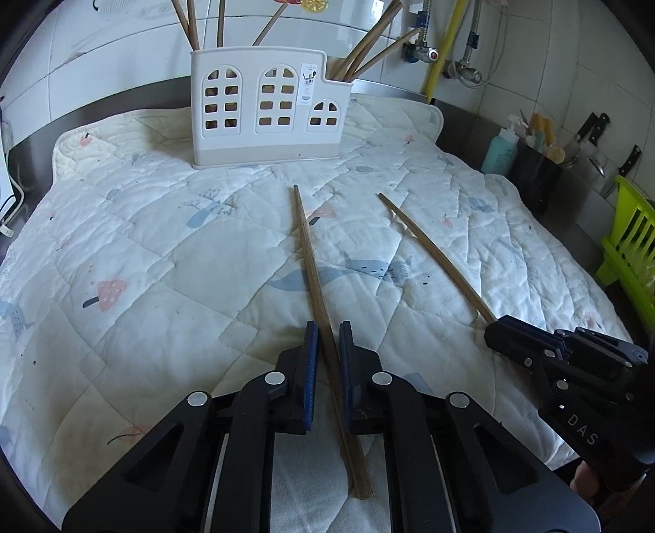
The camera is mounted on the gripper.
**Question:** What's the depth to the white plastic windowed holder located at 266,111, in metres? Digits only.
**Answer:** 0.24

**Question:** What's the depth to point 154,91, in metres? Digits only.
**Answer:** 0.25

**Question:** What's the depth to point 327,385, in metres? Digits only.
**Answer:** 0.11

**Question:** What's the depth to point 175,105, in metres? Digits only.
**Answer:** 0.28

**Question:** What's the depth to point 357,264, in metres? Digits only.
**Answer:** 0.17

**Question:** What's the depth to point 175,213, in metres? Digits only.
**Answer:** 0.18

